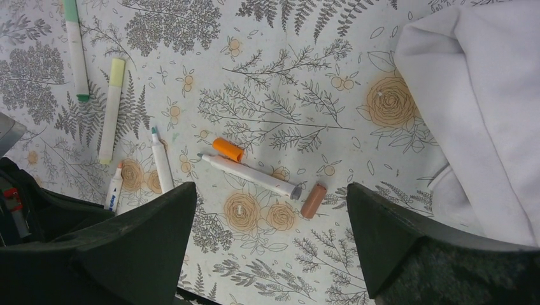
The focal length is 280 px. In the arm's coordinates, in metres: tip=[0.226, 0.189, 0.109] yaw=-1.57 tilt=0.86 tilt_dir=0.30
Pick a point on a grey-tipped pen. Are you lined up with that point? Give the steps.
Grey-tipped pen: pixel (251, 176)
Going straight down, the gripper lands at: (311, 166)
Offset right in the image ≈ -0.054 m
Offset up in the image ≈ -0.010 m
Image right, in the arm's axes = (cos(yaw), sin(yaw)) = (cos(-1.57), sin(-1.57)) = (0.001, -1.000)
Image up, in the arm's axes = (-sin(yaw), cos(yaw)) = (1.000, 0.001)
Move = offset right * image right + offset up * image up = -0.054 * (0.001, -1.000) + (-0.010) * (1.000, 0.001) = (-0.010, 0.054) m
New position = tip + move = (0.226, 0.189) + (-0.010, 0.054) = (0.216, 0.243) m
Distance to move = sqrt((-0.010)^2 + 0.054^2) = 0.055 m
Lined up (within 0.02 m)? 0.055 >= 0.02, so no
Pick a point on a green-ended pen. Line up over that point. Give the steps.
Green-ended pen: pixel (76, 51)
Going straight down, the gripper lands at: (311, 166)
Offset right in the image ≈ -0.279 m
Offset up in the image ≈ 0.129 m
Image right, in the arm's axes = (cos(yaw), sin(yaw)) = (cos(-1.57), sin(-1.57)) = (0.001, -1.000)
Image up, in the arm's axes = (-sin(yaw), cos(yaw)) = (1.000, 0.001)
Move = offset right * image right + offset up * image up = -0.279 * (0.001, -1.000) + 0.129 * (1.000, 0.001) = (0.129, 0.279) m
New position = tip + move = (0.226, 0.189) + (0.129, 0.279) = (0.355, 0.468) m
Distance to move = sqrt(0.129^2 + 0.279^2) = 0.307 m
Already lined up (within 0.02 m)? 0.307 >= 0.02, so no
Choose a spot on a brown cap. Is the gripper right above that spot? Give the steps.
Brown cap: pixel (313, 200)
Going straight down, the gripper lands at: (311, 166)
Offset right in the image ≈ 0.003 m
Offset up in the image ≈ -0.029 m
Image right, in the arm's axes = (cos(yaw), sin(yaw)) = (cos(-1.57), sin(-1.57)) = (0.001, -1.000)
Image up, in the arm's axes = (-sin(yaw), cos(yaw)) = (1.000, 0.001)
Move = offset right * image right + offset up * image up = 0.003 * (0.001, -1.000) + (-0.029) * (1.000, 0.001) = (-0.029, -0.003) m
New position = tip + move = (0.226, 0.189) + (-0.029, -0.003) = (0.197, 0.186) m
Distance to move = sqrt((-0.029)^2 + (-0.003)^2) = 0.029 m
Lined up (within 0.02 m)? 0.029 >= 0.02, so no
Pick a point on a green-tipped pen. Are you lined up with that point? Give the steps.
Green-tipped pen: pixel (160, 166)
Going straight down, the gripper lands at: (311, 166)
Offset right in the image ≈ -0.160 m
Offset up in the image ≈ -0.005 m
Image right, in the arm's axes = (cos(yaw), sin(yaw)) = (cos(-1.57), sin(-1.57)) = (0.001, -1.000)
Image up, in the arm's axes = (-sin(yaw), cos(yaw)) = (1.000, 0.001)
Move = offset right * image right + offset up * image up = -0.160 * (0.001, -1.000) + (-0.005) * (1.000, 0.001) = (-0.005, 0.160) m
New position = tip + move = (0.226, 0.189) + (-0.005, 0.160) = (0.221, 0.349) m
Distance to move = sqrt((-0.005)^2 + 0.160^2) = 0.160 m
Lined up (within 0.02 m)? 0.160 >= 0.02, so no
